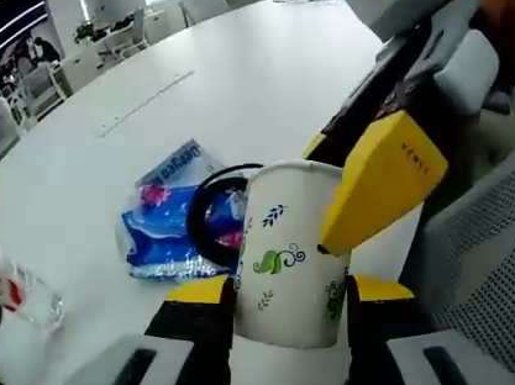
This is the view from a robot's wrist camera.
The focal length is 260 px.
Q1. Can you estimate how wide the white paper cup at (x=285, y=270) actually is? Answer in millimeters.
A1. 47

Q2. Which is more close to camera, the white paper cup at (x=285, y=270) or the white table at (x=209, y=80)?
A2. white paper cup

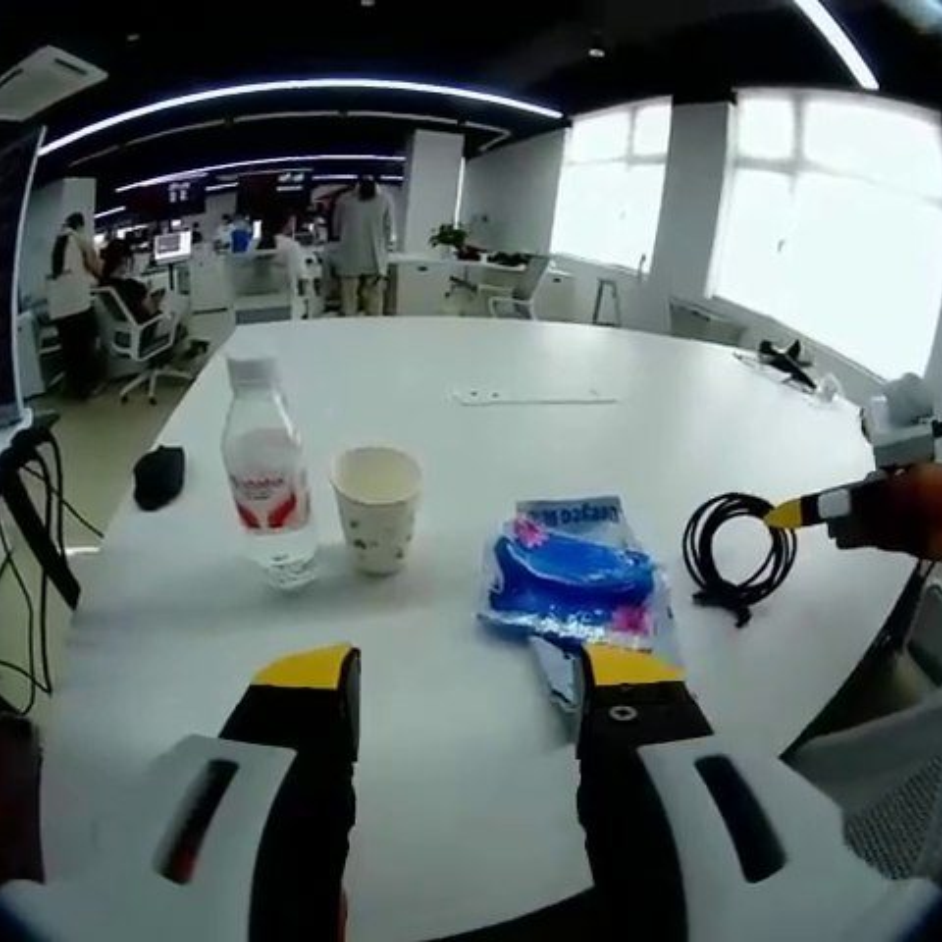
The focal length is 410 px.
Q3. Can you estimate how wide the paper cup at (x=377, y=507) actually is? Answer in millimeters.
A3. 52

Q4. Which is more close to camera, the paper cup at (x=377, y=507) or the white table at (x=475, y=422)?
A4. paper cup

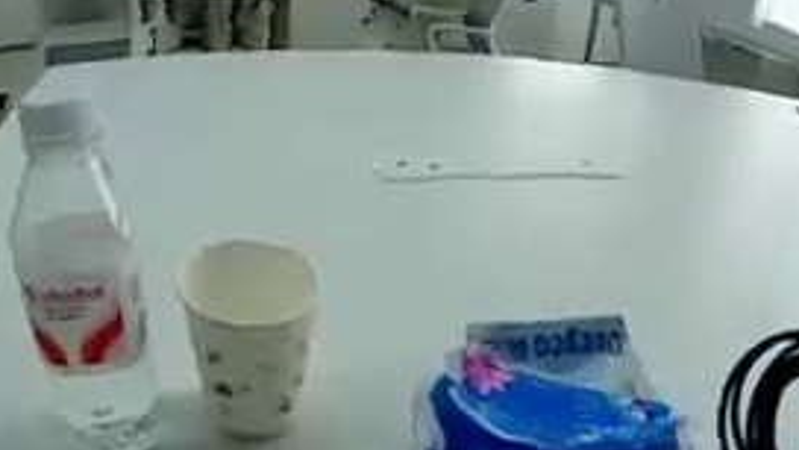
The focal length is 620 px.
Q5. Which is more close to camera, the paper cup at (x=245, y=333) or the white worktop at (x=635, y=225)?
A5. paper cup

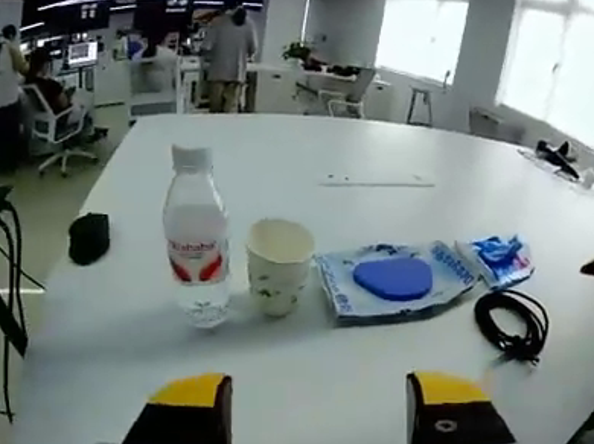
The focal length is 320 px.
Q6. Which is more close to camera, the paper cup at (x=279, y=265) or the blue wipes packet at (x=494, y=257)?
A6. paper cup

